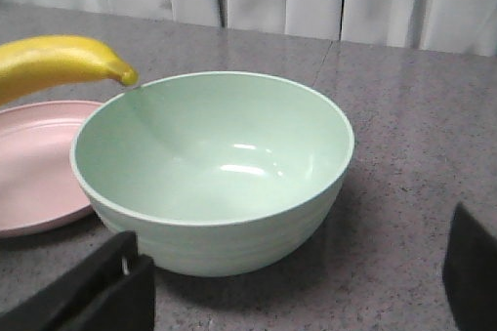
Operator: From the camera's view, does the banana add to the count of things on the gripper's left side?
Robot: yes
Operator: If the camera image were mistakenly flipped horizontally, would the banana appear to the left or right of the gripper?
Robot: right
